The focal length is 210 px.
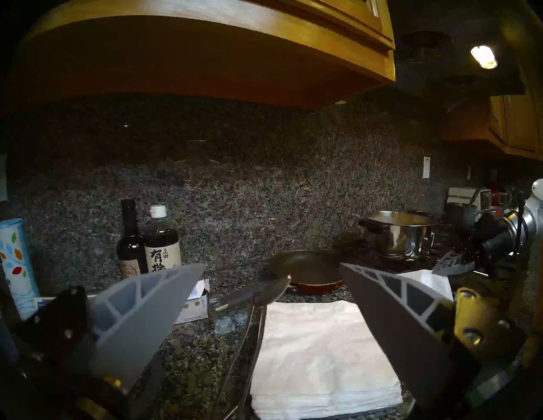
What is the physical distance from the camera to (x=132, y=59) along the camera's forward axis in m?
0.283

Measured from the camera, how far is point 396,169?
865mm

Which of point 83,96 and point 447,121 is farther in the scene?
point 447,121

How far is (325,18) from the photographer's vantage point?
27.8 centimetres

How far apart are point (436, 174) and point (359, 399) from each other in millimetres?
1283

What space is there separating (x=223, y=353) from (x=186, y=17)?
18.04 inches

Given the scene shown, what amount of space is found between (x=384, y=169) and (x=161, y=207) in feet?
2.733

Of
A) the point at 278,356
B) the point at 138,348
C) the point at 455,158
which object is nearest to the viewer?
the point at 138,348

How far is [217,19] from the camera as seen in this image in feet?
0.708

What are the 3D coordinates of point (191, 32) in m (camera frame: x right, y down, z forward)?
(-0.110, -0.246, 0.241)

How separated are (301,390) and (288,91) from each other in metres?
0.586

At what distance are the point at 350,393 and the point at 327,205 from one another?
58.1cm

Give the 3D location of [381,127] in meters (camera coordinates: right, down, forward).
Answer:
(0.445, -0.337, 0.780)

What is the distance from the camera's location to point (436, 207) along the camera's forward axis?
1115 mm

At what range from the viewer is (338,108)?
2.191ft

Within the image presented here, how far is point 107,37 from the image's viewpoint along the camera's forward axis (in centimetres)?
20.5

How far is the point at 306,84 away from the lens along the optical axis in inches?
18.48

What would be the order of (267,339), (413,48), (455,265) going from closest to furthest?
(267,339) → (455,265) → (413,48)

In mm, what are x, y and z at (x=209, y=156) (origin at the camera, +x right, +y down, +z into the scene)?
(-153, -138, 510)

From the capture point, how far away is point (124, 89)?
0.382 m

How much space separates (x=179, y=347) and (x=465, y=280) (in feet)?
2.177

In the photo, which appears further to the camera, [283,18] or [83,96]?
[83,96]

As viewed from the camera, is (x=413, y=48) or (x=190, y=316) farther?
(x=413, y=48)
